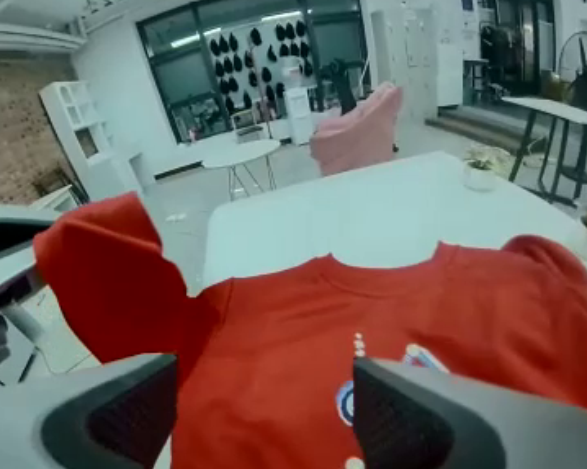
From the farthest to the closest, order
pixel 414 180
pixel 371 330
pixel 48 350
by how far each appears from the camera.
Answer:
pixel 48 350
pixel 414 180
pixel 371 330

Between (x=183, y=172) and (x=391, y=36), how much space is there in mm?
3876

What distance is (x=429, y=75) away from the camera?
3.373 metres

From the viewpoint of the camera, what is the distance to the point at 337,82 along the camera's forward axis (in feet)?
8.001

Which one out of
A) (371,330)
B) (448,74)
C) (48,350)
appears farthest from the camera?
(448,74)

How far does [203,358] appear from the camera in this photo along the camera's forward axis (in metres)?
0.224

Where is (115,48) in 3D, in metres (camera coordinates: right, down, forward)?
(-2.597, -2.876, 2.619)

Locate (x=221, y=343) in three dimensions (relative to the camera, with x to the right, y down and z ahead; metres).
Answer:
(-0.073, 0.114, 0.235)

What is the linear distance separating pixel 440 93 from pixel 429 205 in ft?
14.770

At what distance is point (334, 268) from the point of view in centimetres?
30.1

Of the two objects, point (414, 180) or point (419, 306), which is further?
point (414, 180)

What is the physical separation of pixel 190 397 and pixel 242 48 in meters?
4.470

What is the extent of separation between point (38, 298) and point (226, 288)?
208.2 cm

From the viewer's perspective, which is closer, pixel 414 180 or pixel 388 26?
pixel 414 180

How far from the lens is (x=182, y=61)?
10.455ft

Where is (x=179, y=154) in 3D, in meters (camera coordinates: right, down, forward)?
(-1.904, -1.371, 3.766)

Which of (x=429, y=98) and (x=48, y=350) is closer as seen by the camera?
(x=48, y=350)

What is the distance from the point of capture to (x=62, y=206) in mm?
1765

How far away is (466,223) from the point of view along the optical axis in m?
0.353

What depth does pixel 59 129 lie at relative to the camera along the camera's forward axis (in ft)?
6.920

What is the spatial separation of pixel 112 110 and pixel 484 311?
4.648 m

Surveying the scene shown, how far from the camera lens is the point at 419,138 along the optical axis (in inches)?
128.04

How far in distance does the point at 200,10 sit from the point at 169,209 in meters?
3.187
